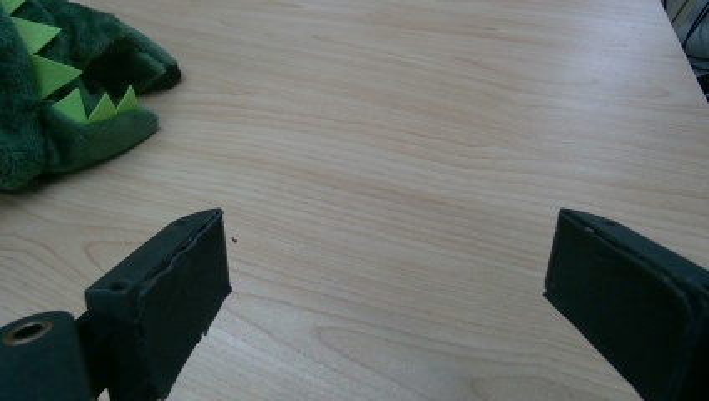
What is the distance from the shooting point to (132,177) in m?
0.196

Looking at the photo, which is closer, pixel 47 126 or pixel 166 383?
pixel 166 383

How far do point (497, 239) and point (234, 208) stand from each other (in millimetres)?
126

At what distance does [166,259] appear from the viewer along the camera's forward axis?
6.9 centimetres

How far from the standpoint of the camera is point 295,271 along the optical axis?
156mm

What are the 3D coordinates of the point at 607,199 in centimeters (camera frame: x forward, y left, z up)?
(17.9, -12.6, 0.0)

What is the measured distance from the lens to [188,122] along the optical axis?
226 mm

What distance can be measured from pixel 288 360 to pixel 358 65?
0.207 metres

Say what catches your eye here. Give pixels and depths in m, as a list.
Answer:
- plush toy (57, 101): 0.182 m

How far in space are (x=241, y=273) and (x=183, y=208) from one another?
0.171ft

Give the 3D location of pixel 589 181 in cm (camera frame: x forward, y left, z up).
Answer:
(18.7, -12.2, 1.0)

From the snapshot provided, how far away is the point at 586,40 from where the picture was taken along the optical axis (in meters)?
0.284

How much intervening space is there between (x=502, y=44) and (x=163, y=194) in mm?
263

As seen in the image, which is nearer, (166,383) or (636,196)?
(166,383)

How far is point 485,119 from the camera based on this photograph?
22.2cm

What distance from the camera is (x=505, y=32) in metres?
0.295

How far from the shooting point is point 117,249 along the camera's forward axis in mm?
165

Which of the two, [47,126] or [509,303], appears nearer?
[509,303]
